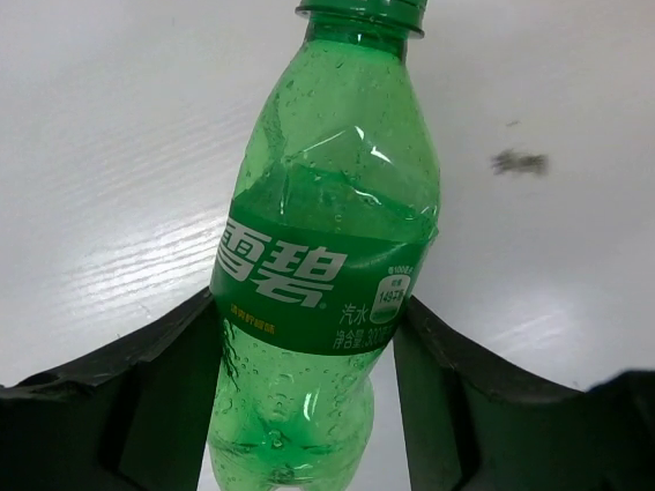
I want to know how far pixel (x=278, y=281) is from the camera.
11.1 cm

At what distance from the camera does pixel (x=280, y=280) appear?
11.1 cm

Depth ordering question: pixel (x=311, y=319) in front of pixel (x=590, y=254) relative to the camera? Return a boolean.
true

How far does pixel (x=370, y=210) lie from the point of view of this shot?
10.7 cm

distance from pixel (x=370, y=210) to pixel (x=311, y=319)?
3.1 cm

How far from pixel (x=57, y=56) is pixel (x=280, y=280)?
19.8 cm

